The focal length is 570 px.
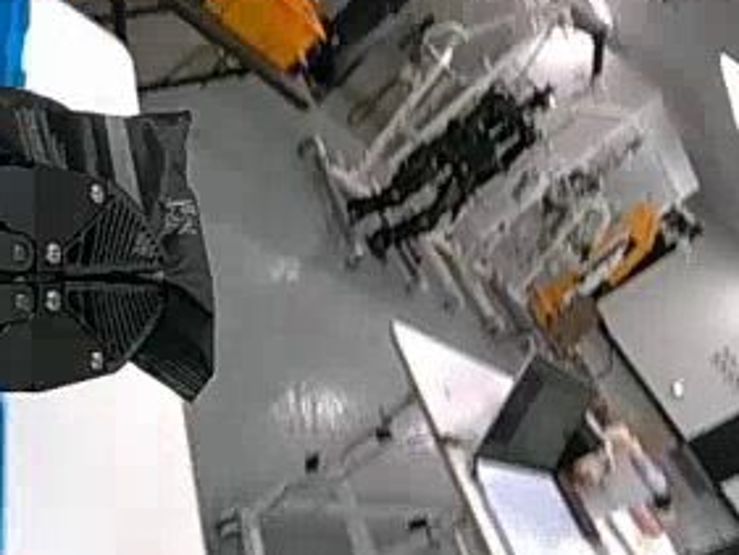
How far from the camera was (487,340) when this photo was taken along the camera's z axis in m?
4.367

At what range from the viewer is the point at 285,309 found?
7.883 feet

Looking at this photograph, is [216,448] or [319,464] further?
[216,448]

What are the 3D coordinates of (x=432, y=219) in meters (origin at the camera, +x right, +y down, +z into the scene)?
(0.371, -0.346, 3.435)

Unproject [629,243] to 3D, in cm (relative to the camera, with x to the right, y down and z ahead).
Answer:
(272.0, -35.9, 608.7)

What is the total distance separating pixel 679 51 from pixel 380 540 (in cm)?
534.8

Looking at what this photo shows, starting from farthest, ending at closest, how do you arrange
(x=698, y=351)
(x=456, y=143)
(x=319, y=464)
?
(x=698, y=351)
(x=456, y=143)
(x=319, y=464)

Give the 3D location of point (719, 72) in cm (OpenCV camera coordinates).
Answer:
(303.7, -178.9, 505.3)

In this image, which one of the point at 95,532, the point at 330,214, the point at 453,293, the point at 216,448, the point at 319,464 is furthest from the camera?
the point at 453,293

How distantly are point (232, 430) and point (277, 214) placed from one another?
1.432 metres

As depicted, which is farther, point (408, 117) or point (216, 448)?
point (408, 117)

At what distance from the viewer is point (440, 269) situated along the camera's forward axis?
4.316 meters

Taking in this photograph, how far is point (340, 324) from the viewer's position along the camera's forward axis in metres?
2.699

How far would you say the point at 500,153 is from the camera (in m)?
3.298

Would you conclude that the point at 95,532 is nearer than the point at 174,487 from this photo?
Yes

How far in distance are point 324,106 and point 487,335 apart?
2.359 m

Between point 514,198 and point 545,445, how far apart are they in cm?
441.9

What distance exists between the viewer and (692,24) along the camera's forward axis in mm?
4776

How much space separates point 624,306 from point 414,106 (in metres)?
7.177

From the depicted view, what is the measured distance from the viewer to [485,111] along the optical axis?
10.099 ft

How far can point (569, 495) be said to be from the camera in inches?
50.63

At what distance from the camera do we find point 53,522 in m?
0.360

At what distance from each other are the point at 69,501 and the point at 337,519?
5.152 ft
